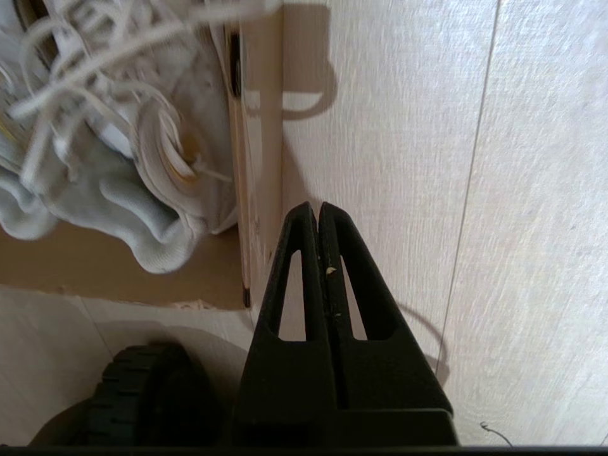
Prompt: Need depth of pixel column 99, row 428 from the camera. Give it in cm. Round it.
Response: Around 38 centimeters.

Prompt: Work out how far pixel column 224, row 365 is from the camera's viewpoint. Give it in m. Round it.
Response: Around 0.48 meters.

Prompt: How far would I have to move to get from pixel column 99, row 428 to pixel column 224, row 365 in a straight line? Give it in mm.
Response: Around 146 millimeters.

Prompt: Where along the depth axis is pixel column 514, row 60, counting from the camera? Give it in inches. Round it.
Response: Around 10 inches.

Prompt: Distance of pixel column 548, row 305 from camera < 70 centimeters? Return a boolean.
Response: True

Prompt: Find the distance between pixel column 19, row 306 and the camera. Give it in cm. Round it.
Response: Around 48 centimeters.

